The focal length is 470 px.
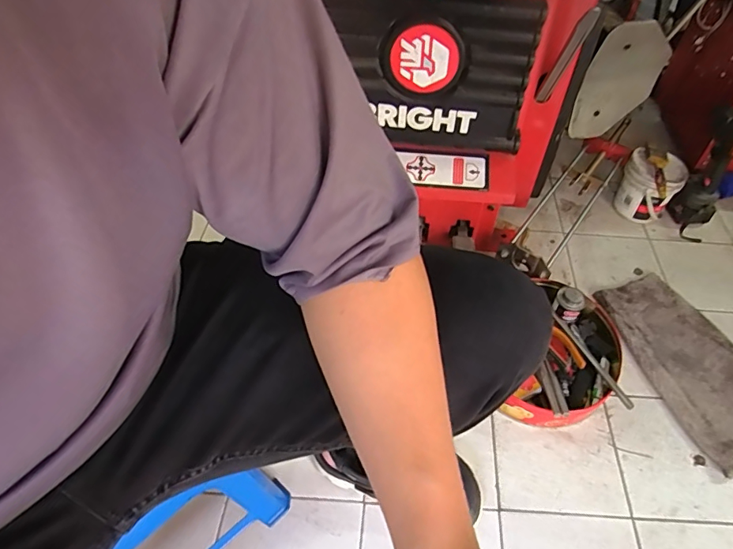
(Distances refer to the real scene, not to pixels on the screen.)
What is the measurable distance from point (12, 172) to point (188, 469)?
11.39 inches

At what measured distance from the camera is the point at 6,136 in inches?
6.26

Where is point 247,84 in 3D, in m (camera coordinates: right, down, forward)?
(-0.049, -0.079, 0.202)

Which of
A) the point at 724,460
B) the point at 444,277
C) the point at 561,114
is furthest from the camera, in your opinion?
the point at 561,114

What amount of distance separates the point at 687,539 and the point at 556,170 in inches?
32.46

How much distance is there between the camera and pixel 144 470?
36.3 centimetres

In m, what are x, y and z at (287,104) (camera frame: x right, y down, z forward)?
(-0.036, -0.078, 0.222)

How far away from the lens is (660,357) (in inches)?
32.52

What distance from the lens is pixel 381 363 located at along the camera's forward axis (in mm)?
273

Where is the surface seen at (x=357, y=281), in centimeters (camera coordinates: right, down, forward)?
(-0.5, 0.4, 28.3)

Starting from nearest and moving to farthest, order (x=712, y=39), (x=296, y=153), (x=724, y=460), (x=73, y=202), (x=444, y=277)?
(x=73, y=202), (x=296, y=153), (x=444, y=277), (x=724, y=460), (x=712, y=39)

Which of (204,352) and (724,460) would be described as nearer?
(204,352)

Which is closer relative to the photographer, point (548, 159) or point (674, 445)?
point (674, 445)

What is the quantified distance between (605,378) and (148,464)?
2.181 ft

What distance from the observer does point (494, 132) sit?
2.474 ft

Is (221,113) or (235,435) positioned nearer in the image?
(221,113)

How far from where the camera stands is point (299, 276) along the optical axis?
0.295m

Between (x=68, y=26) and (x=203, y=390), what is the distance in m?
0.267

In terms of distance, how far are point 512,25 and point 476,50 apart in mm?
56

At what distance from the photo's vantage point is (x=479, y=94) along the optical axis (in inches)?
27.80

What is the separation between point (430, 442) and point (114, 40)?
0.743ft

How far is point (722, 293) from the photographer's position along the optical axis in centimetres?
92.7

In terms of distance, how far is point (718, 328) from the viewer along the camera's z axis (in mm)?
859
